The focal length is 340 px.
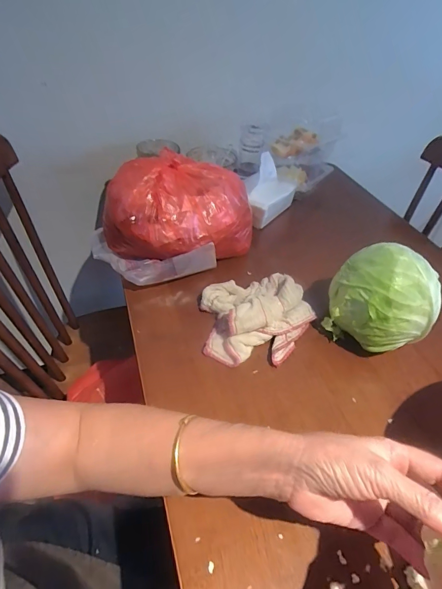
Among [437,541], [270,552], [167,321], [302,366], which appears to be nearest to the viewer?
[437,541]

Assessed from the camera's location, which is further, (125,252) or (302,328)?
(125,252)

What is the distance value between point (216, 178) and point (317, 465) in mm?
417

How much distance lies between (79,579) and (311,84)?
0.935m

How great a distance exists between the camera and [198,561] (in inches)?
11.30

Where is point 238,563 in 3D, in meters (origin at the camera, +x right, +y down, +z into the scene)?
(0.015, 0.230, 0.289)

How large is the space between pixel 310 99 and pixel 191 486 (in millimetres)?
815

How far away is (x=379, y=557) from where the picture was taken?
29.8cm

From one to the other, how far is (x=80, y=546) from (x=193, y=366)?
0.912 feet

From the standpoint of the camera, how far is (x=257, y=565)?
288 mm

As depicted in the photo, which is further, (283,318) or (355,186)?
(355,186)

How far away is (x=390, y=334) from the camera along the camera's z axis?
1.350 feet

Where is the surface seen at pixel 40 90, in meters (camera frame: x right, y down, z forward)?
(-0.313, -0.353, 0.584)

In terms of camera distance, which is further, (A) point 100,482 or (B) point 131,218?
(B) point 131,218

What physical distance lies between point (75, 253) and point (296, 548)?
1.004 m

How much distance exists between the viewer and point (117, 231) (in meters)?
0.528

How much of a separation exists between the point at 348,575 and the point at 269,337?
25.1cm

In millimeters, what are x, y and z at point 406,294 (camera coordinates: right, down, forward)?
(218, 0, 396)

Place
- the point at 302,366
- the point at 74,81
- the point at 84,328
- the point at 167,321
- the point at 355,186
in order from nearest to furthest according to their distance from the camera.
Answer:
the point at 302,366
the point at 167,321
the point at 74,81
the point at 355,186
the point at 84,328

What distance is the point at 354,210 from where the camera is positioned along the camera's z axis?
0.770 metres

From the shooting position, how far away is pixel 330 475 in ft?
0.752

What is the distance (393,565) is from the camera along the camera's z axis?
0.960 ft

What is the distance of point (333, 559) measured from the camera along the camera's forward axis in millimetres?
294
